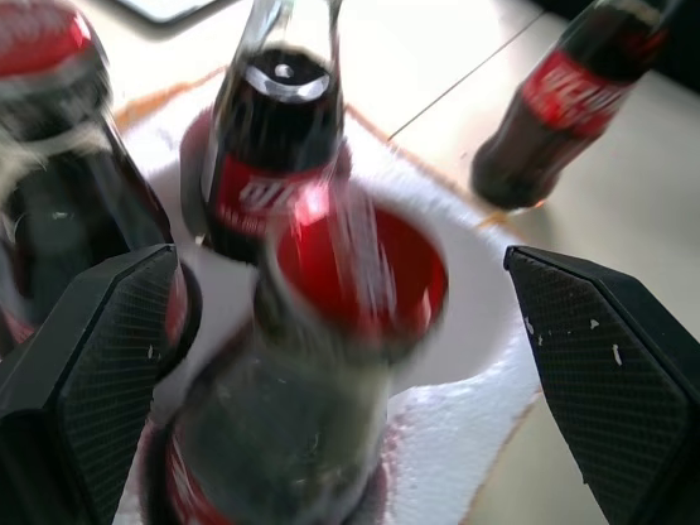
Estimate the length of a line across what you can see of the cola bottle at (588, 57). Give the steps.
True span ≈ 4.7 cm
Edge pixels: (562, 36), (629, 91)
Apparent span = √((629 - 562)² + (91 - 36)²) = 87 px
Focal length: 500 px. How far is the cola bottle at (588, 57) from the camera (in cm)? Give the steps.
Depth = focal length · true span / apparent span = 500 · 4.7 / 87 = 27.0 cm
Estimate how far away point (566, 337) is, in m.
0.08
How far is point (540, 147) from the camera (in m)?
0.30
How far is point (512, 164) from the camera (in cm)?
31.8
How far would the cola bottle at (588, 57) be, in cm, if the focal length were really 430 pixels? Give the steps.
Depth = focal length · true span / apparent span = 430 · 4.7 / 87 = 23.2 cm
